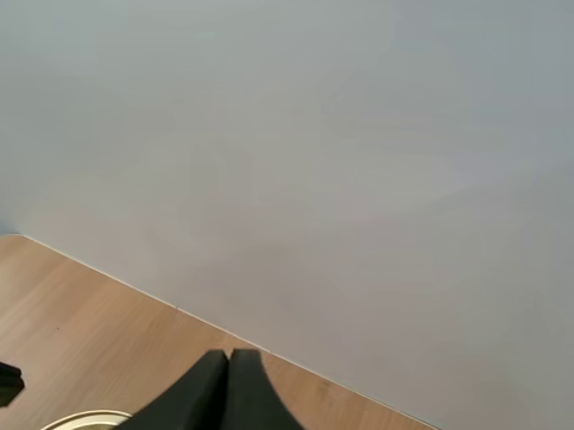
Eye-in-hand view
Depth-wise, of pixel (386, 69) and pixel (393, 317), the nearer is pixel (386, 69).
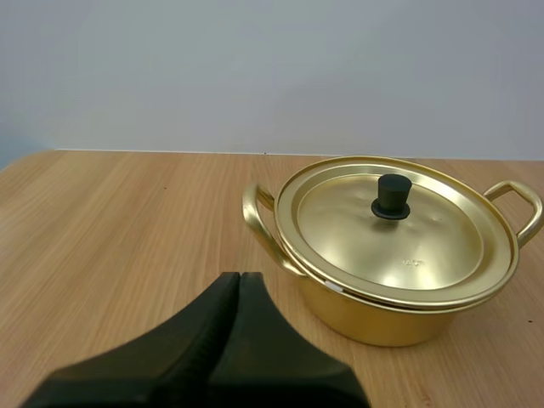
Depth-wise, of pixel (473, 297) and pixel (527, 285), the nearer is pixel (473, 297).
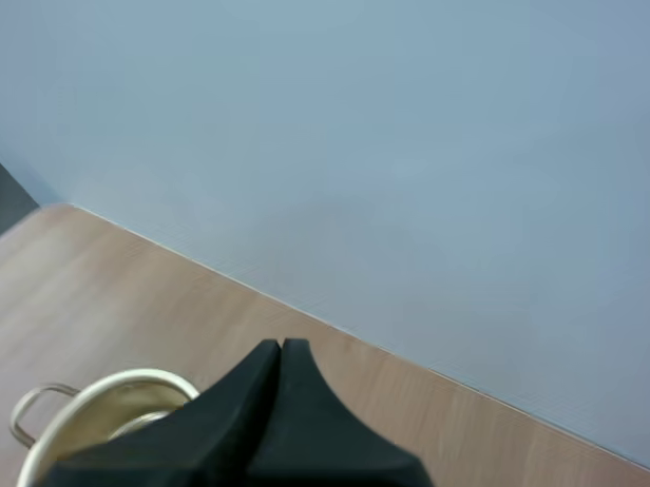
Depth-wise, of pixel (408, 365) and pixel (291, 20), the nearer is pixel (291, 20).
